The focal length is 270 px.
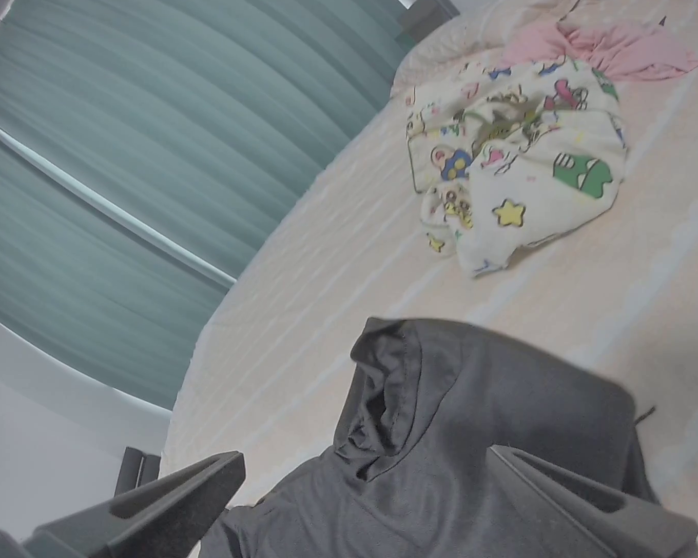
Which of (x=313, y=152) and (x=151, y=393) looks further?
(x=151, y=393)

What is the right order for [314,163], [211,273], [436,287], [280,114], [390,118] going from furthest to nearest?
[211,273]
[314,163]
[280,114]
[390,118]
[436,287]

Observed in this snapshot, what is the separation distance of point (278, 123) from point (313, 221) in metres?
0.863

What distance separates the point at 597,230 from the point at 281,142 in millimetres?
1425

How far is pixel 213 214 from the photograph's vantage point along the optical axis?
1386mm

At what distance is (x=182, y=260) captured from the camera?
1.440m

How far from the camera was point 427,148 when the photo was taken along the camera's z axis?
0.887ft

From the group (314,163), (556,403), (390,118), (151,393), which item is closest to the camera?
(556,403)

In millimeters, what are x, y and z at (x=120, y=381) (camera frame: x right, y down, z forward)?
(-1971, 789, 1735)

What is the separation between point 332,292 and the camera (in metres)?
0.400

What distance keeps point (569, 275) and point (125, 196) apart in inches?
70.75

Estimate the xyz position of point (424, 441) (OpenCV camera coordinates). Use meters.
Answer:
(0.051, 0.108, 0.153)

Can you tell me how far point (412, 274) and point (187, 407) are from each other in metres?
0.904

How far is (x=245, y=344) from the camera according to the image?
1.955 ft

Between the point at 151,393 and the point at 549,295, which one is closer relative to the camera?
the point at 549,295

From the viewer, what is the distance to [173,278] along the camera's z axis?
1.486 meters

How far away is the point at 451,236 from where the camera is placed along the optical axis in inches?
8.95

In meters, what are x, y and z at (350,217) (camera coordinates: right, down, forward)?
(0.003, -0.120, 0.521)

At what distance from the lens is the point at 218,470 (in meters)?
0.067

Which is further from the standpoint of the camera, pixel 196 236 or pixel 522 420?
pixel 196 236

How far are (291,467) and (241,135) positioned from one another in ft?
4.745

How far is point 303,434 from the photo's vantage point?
0.868 ft

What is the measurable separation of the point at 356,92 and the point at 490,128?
1.309 metres
